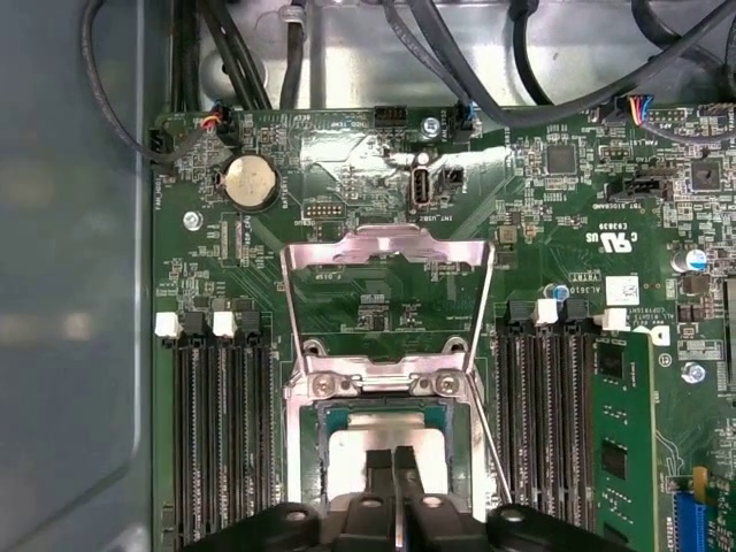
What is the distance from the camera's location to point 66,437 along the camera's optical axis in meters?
0.130

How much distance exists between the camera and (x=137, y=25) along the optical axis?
172 mm

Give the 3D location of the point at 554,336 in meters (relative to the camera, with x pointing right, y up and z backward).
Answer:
(0.071, -0.021, -0.171)

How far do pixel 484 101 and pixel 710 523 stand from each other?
0.169m

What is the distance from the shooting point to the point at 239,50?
0.192m

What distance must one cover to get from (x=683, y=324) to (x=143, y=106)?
227mm

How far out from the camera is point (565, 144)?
18.0 centimetres

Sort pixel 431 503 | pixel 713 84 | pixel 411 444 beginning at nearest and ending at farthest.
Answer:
1. pixel 431 503
2. pixel 411 444
3. pixel 713 84

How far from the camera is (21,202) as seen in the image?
0.374 feet

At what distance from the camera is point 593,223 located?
179mm

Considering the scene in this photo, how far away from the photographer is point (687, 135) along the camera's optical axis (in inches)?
7.11

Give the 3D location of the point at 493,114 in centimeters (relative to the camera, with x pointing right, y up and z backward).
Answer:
(4.6, 5.9, -16.2)

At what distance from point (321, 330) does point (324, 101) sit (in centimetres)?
9.8

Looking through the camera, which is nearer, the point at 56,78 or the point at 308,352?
the point at 56,78

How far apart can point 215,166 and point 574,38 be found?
0.163 metres

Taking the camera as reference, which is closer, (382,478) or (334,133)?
(382,478)

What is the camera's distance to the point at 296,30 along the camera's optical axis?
197mm

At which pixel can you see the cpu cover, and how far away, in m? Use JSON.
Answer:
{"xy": [385, 240], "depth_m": 0.128}
